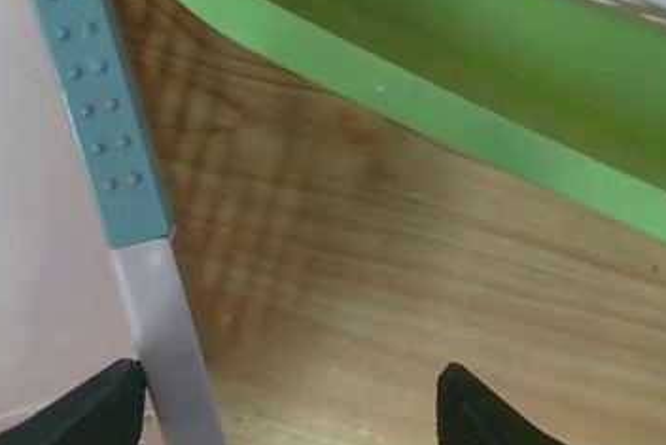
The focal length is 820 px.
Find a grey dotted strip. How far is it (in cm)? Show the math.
Pixel: (89, 23)
Edge pixels: (45, 39), (112, 18)
Apparent size = √((112 - 45)² + (39 - 18)²) = 70 px
Physical size ≈ 1.1 cm
Depth = focal length · physical size / apparent size = 820 · 1.1 / 70 = 12.9 cm
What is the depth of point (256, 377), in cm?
23.7
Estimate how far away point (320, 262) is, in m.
0.230
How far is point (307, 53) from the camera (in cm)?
13.9
